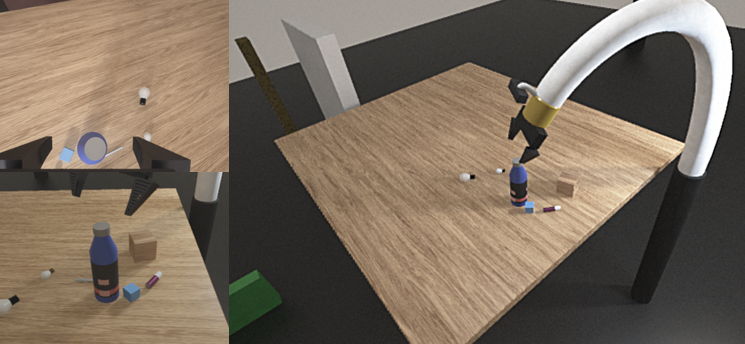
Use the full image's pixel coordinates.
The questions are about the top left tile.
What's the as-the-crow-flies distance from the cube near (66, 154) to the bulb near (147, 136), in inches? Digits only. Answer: 7.8
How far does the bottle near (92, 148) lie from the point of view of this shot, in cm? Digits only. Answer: 18.9
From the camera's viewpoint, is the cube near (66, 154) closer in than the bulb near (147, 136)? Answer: Yes
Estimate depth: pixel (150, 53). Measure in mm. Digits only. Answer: 491
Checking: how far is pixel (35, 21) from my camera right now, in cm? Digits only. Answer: 43.4
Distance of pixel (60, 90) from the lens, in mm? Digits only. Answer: 369
